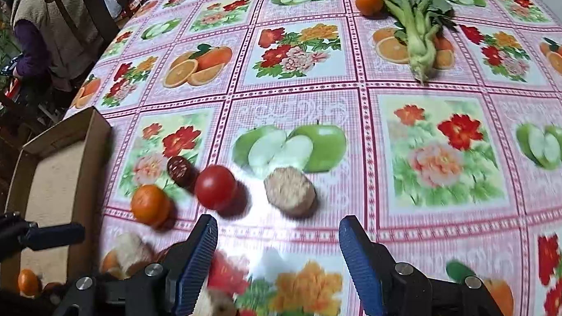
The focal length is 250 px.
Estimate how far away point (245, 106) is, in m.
0.225
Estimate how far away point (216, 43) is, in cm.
29.3
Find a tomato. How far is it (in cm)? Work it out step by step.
Position in the image: (216, 186)
Edge pixels: (201, 204), (229, 170)
Size in pixels = sqrt((229 - 201)^2 + (204 - 170)^2) = 44 px
Actual size: about 3.0 cm
Depth = focal length * actual size / size in pixels = 250 * 3.0 / 44 = 17.0 cm
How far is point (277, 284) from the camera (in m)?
0.146
